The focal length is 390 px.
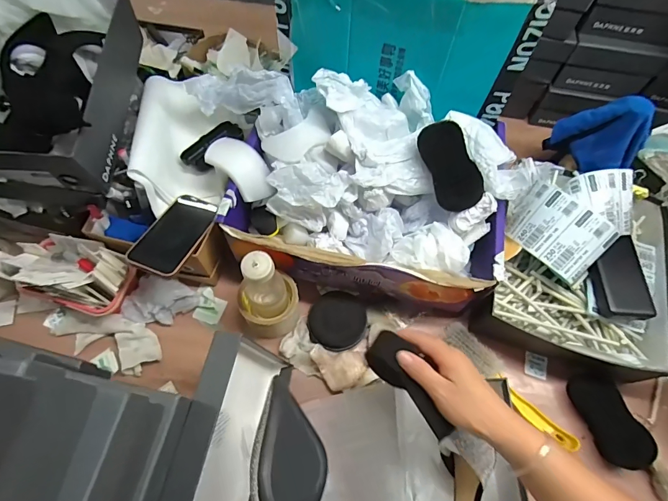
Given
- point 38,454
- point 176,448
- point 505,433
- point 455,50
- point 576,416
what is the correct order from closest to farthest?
1. point 38,454
2. point 505,433
3. point 176,448
4. point 455,50
5. point 576,416

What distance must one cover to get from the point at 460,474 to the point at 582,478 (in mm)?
209

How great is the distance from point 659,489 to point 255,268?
62.0cm

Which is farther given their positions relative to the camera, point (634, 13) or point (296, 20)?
point (634, 13)

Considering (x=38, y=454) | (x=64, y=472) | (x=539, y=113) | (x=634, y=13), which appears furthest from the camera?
(x=539, y=113)

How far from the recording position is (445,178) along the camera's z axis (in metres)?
0.525

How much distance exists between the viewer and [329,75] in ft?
1.868

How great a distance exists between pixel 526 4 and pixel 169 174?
53.7cm

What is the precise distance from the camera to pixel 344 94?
1.871ft

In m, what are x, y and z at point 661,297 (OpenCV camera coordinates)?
(0.485, 0.070, 0.575)

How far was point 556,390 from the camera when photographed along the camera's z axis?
0.599 meters

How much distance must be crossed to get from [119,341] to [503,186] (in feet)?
2.006

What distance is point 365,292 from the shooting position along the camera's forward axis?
25.91 inches

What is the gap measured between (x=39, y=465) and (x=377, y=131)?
53.3 centimetres

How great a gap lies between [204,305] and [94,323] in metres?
0.168

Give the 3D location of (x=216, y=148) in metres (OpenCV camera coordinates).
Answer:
(-0.171, -0.149, 0.566)

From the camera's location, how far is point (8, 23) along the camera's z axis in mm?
532

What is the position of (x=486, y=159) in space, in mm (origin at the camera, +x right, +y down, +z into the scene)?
(213, -128, 542)

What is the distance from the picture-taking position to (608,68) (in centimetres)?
71.4

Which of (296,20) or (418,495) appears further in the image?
(296,20)

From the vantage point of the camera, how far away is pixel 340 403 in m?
0.530

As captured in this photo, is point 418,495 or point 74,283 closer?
point 418,495

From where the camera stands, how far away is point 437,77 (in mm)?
558
